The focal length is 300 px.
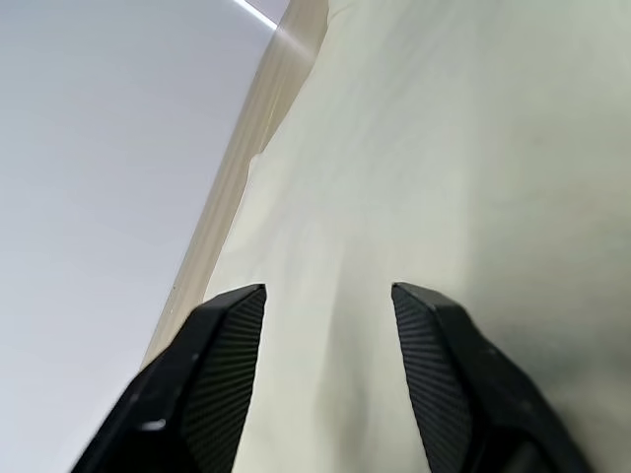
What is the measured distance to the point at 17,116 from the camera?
51.0 centimetres

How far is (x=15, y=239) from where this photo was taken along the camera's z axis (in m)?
0.49

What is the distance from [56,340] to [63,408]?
0.11 metres

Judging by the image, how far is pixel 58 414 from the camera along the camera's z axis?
1.612ft

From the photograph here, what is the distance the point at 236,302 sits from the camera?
0.08m

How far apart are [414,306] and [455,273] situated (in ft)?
0.11

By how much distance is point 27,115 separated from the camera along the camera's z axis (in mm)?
519

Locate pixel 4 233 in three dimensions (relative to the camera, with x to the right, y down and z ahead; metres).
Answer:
(-0.517, -0.034, 0.482)

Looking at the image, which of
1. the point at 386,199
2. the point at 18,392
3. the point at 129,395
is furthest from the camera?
the point at 18,392

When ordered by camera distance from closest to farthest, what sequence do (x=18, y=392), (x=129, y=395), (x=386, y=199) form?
1. (x=129, y=395)
2. (x=386, y=199)
3. (x=18, y=392)

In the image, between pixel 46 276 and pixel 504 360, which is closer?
pixel 504 360

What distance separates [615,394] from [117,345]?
0.67 metres

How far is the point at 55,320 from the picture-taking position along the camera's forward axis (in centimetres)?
50.7

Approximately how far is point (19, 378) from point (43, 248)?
0.21m

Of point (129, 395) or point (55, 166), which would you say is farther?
point (55, 166)

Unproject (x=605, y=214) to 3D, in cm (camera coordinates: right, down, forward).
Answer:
(8.3, -1.1, 8.6)

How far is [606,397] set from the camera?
0.247ft

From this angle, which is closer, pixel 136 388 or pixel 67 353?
pixel 136 388

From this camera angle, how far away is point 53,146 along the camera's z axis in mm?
537

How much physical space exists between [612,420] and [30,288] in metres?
0.70

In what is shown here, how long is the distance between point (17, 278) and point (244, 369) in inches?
24.63

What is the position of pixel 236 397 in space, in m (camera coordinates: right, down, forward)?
(-0.021, 0.036, 0.075)

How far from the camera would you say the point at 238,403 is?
2.97 inches
